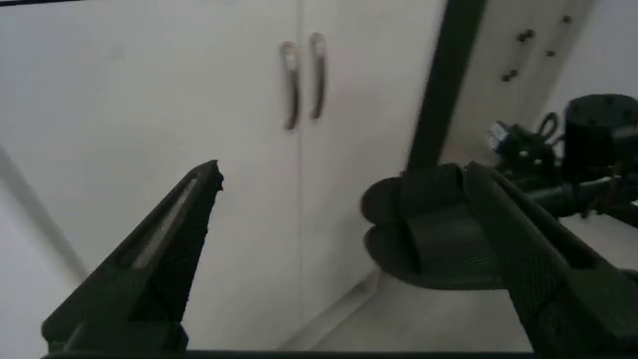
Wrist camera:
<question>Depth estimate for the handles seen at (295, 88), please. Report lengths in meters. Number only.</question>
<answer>0.256</answer>
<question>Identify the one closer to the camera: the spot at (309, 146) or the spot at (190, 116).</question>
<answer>spot at (190, 116)</answer>
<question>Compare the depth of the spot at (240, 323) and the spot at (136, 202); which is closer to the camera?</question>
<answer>spot at (136, 202)</answer>
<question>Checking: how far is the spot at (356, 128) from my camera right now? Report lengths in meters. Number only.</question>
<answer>0.335</answer>
